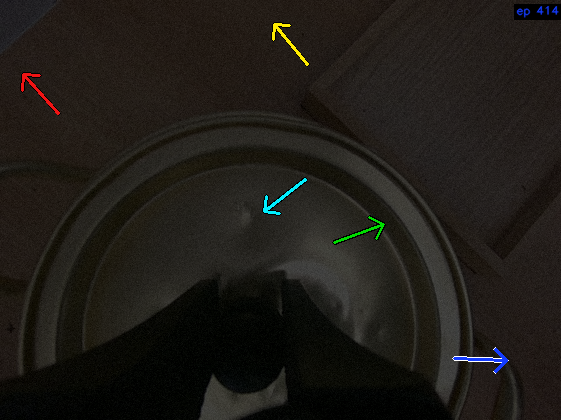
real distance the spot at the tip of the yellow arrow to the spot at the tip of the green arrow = 153 millimeters
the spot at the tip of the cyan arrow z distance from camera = 138 millimeters
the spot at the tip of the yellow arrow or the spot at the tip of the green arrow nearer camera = the spot at the tip of the green arrow
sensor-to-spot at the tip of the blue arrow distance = 222 millimeters
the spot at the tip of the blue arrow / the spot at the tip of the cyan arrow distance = 201 millimeters
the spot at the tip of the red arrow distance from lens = 198 millimeters
